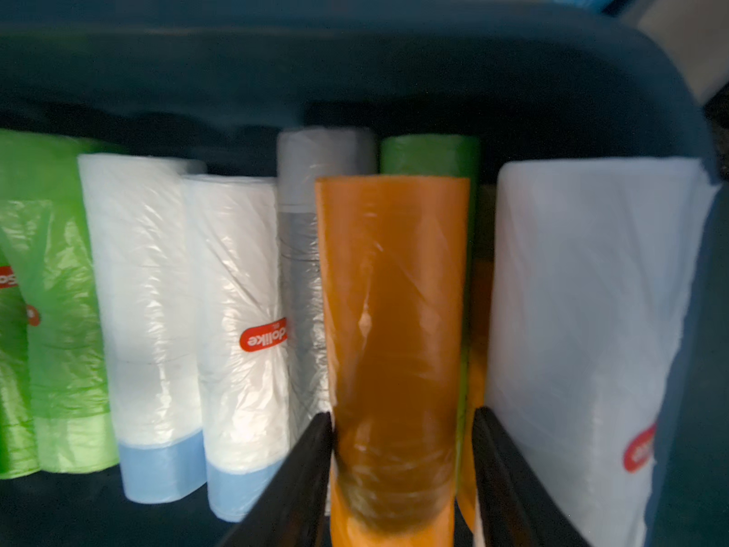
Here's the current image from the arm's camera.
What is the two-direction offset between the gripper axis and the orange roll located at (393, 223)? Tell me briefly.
Go 0.4cm to the left and 6.3cm up.
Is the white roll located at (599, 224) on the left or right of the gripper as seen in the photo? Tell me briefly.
Right for the white roll located at (599, 224).
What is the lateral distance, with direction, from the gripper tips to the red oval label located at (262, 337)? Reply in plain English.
Roughly 5.9cm to the left for the red oval label located at (262, 337).
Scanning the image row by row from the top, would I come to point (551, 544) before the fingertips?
No.
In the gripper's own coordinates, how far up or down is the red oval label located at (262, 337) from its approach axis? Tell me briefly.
A correction of 0.4cm up.
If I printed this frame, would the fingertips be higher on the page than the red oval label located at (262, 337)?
No.
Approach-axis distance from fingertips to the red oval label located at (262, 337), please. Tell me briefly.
The red oval label located at (262, 337) is 4.0cm ahead.
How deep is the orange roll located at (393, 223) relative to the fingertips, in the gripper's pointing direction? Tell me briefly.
Around 0.6cm forward.
